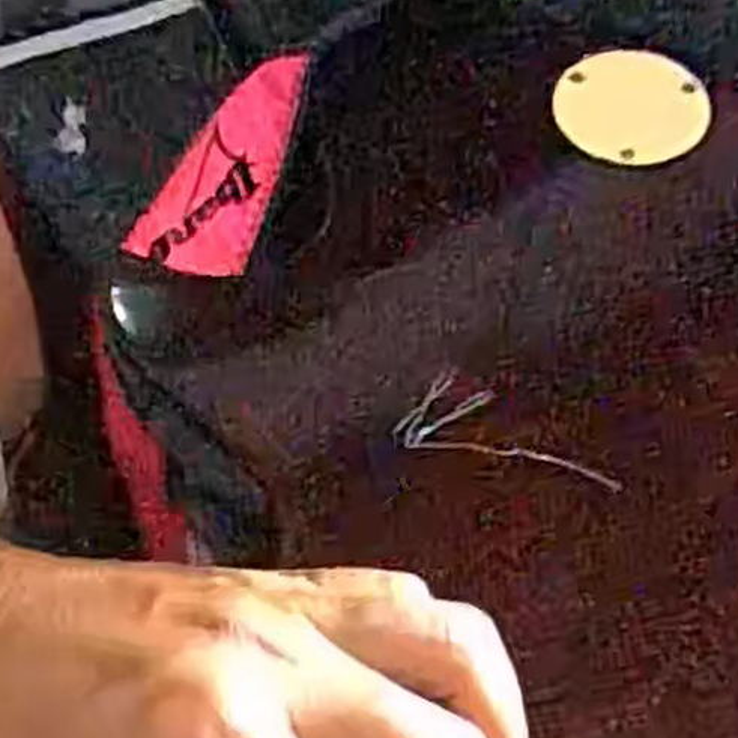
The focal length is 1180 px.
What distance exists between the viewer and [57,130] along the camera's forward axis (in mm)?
453

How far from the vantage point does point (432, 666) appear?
0.238 meters

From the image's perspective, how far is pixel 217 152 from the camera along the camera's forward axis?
419 mm

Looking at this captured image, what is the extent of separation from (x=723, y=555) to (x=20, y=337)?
0.322m

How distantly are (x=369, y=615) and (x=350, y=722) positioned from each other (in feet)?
0.074

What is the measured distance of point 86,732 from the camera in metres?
0.220

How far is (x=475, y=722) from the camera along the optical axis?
0.784ft

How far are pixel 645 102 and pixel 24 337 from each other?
267mm

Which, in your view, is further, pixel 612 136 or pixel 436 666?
pixel 612 136

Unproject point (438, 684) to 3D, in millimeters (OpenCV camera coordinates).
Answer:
(14, 64, 239)

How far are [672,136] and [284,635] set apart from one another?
0.242 m

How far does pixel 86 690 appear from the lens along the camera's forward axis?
222 millimetres

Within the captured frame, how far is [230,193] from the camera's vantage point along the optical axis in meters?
0.420

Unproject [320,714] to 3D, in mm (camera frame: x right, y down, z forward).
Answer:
(-9, 67, 227)

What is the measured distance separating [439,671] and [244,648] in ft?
0.133

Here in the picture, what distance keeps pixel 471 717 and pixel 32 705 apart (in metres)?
0.087

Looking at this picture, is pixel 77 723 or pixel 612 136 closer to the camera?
pixel 77 723

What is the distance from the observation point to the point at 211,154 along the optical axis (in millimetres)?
420

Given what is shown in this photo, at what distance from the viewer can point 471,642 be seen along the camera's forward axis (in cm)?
23.9

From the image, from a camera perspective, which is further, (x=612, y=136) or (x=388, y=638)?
(x=612, y=136)

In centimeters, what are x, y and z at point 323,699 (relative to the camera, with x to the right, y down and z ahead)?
(-0.9, 6.5, 22.8)
